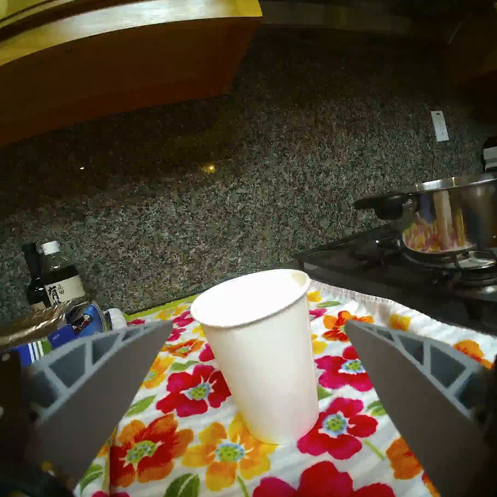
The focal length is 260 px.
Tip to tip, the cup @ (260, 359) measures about 12.5 centimetres.
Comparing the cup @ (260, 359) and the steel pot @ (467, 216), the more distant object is the steel pot.
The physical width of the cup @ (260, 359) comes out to 6.4 centimetres.
